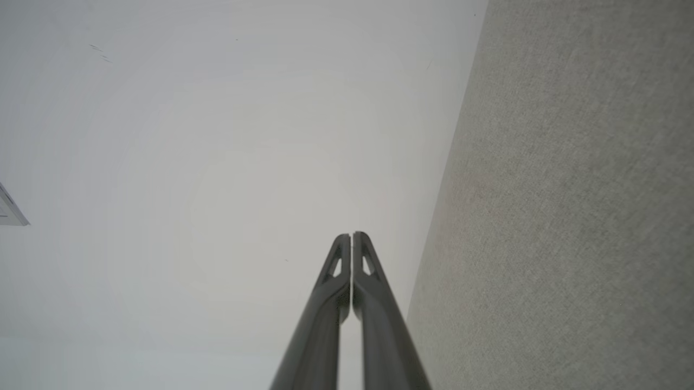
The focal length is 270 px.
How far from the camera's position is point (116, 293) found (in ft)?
2.25

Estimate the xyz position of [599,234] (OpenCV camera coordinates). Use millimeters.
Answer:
(139, 22, 142)

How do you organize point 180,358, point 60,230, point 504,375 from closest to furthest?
point 504,375 < point 60,230 < point 180,358

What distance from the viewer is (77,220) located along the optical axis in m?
0.59

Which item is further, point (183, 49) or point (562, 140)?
point (183, 49)

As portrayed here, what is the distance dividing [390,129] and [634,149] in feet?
1.46

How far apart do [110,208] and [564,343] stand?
0.80 meters

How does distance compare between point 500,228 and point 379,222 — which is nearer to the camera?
point 500,228

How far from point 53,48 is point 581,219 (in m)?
0.78

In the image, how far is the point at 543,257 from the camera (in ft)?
0.60

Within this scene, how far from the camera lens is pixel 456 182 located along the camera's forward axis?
0.34m

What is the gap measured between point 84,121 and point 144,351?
669mm

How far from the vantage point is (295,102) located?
0.52m

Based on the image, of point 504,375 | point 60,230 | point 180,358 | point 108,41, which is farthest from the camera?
point 180,358

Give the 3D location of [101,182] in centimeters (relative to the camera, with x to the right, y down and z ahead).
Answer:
(-53.7, -2.8, 57.2)

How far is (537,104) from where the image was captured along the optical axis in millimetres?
197

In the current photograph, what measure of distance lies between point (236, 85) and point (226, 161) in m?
0.15

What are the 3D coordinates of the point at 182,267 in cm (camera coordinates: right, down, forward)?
(-40.7, 18.1, 65.9)

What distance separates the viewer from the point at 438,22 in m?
0.47

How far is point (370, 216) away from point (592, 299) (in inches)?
18.60

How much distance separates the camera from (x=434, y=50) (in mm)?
496

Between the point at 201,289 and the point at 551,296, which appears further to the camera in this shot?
the point at 201,289

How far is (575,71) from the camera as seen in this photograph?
16.3cm
